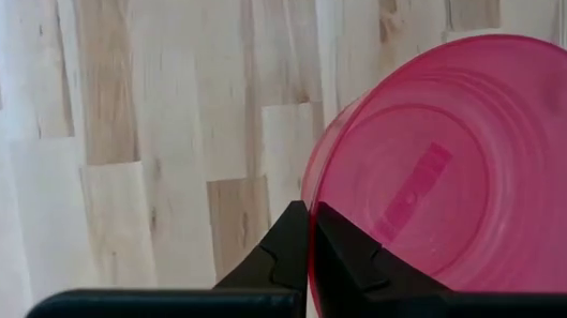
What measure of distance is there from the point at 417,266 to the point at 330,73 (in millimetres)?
149

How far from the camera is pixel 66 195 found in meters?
0.242

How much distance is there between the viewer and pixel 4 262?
24.3 centimetres

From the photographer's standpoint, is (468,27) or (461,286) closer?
(461,286)

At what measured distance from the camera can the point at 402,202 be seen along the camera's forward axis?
0.140 m

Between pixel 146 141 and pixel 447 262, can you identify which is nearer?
pixel 447 262

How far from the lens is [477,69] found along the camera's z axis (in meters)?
0.121

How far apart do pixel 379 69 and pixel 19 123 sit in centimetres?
25.6

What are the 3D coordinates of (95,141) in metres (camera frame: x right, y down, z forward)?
(-0.132, -0.012, 0.241)

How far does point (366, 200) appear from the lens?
136 mm

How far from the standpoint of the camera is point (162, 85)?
24.1cm

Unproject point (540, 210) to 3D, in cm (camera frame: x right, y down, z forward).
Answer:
(10.1, 2.0, 13.6)

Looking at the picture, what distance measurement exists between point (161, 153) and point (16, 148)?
0.331ft

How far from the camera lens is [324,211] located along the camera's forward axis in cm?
9.6

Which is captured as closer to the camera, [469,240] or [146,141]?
[469,240]

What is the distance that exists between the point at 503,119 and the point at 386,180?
0.049m

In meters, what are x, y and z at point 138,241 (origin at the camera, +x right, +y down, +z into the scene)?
(-0.105, 0.060, 0.248)

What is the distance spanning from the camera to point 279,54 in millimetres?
244

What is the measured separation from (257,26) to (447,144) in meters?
0.158

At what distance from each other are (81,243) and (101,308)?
0.251 metres

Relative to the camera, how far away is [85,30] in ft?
0.771
